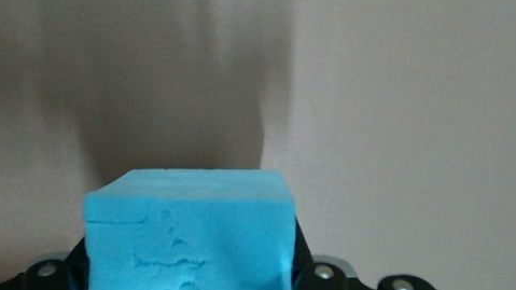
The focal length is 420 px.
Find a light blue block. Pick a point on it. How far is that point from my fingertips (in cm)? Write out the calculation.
Where the fingertips would meet: pixel (199, 244), depth: about 16.4 cm
Light blue block: pixel (190, 248), depth: about 11.6 cm
Forward = object depth - fingertip depth = 11.6 - 16.4 = -4.8 cm
Right of the fingertips: about 0.1 cm
Down from the fingertips: about -1.7 cm
Straight-line distance = sqrt(forward^2 + right^2 + down^2) = sqrt((-4.8)^2 + 0.1^2 + (-1.7)^2) = 5.1 cm
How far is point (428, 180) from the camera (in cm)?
20.6
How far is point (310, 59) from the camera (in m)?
0.183
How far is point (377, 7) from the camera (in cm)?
18.1
